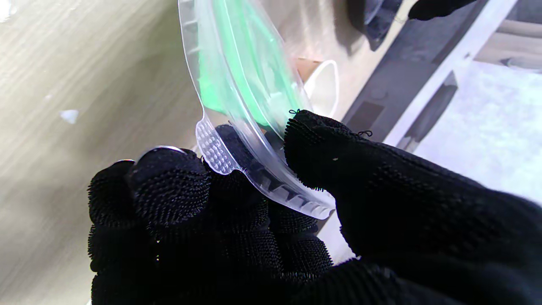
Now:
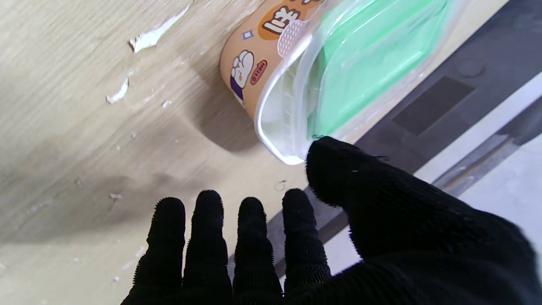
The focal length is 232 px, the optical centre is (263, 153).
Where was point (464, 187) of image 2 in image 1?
hidden
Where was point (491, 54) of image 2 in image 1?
[389, 81]
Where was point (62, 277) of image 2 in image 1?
out of view
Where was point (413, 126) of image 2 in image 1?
hidden
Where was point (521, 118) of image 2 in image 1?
[416, 123]
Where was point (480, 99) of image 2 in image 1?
[389, 114]
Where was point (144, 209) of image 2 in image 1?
hidden
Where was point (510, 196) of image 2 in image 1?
hidden
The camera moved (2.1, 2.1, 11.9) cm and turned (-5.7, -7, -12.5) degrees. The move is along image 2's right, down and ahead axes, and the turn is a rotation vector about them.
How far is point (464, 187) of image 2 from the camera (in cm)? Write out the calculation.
Match in image 1: hidden, so can't triangulate
Depth ≈ 34.6 cm
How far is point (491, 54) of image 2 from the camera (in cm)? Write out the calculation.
Match in image 1: (389, 81)
Lens distortion: too large to triangulate
Depth ≈ 40.8 cm
